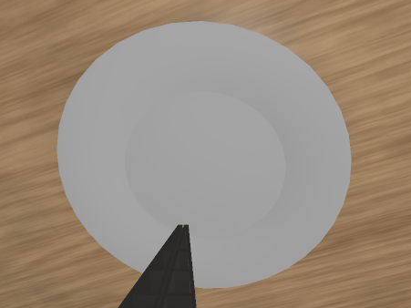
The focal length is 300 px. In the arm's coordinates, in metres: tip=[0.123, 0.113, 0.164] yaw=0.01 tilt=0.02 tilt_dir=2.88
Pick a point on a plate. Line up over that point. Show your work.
Plate: at (205, 151)
Spot straight below the gripper: (205, 159)
Error right in the picture ≈ 0.000 m
Error up in the picture ≈ 0.006 m
Picture right, in the arm's axes = (cos(yaw), sin(yaw)) = (cos(0.01), sin(0.01)) = (1.000, 0.010)
Picture up, in the arm's axes = (-sin(yaw), cos(yaw)) = (-0.010, 1.000)
Move = error right × picture right + error up × picture up = 0.000 × (1.000, 0.010) + 0.006 × (-0.010, 1.000) = (0.000, 0.006) m
Target = tip + move = (0.123, 0.113) + (0.000, 0.006) = (0.123, 0.119) m
Distance to move = √(0.000² + 0.006²) = 0.006 m
Lined up before moving (within 0.02 m)? 0.006 < 0.02, so yes
